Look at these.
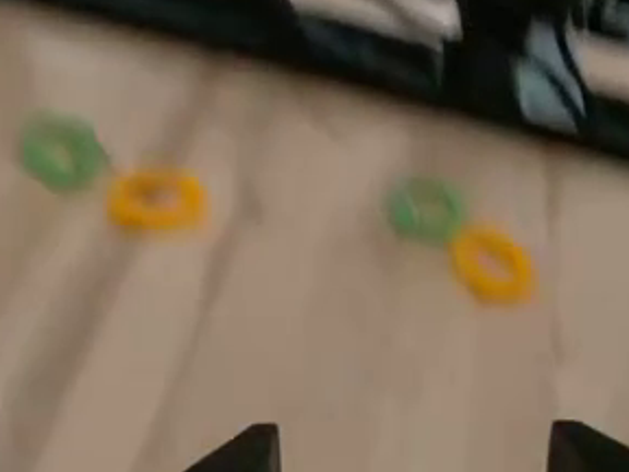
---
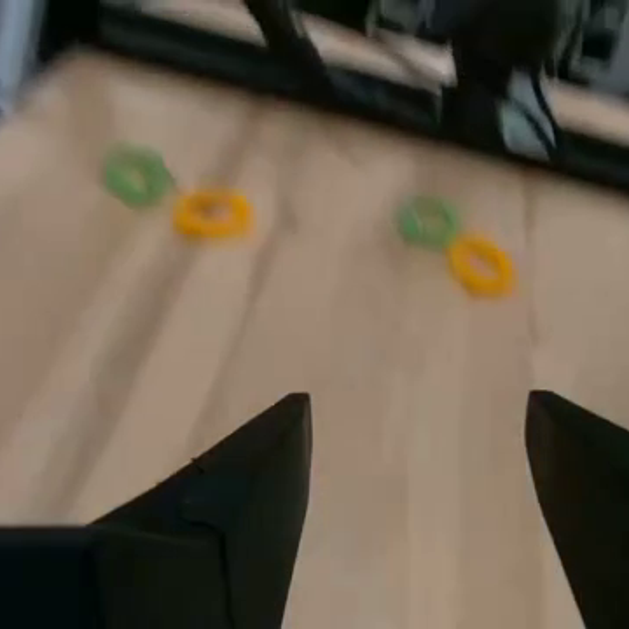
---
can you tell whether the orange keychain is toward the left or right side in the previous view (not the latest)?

Left.

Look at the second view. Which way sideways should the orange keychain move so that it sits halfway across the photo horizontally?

Right.

